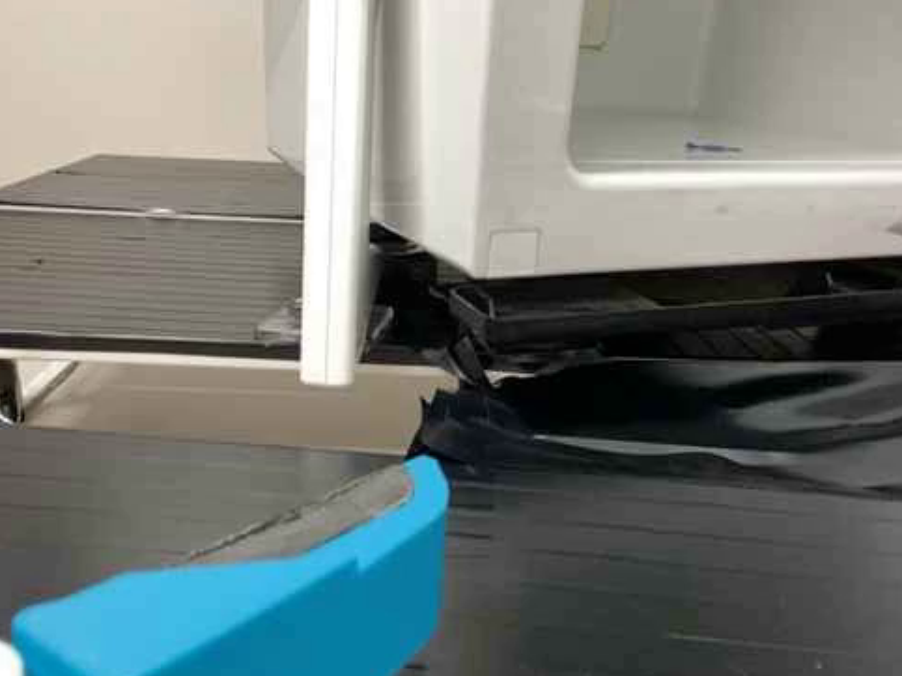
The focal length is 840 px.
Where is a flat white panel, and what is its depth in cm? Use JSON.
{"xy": [340, 167], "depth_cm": 27.7}
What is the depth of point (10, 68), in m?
1.102
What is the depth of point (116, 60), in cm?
109.5
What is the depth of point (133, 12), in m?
1.074
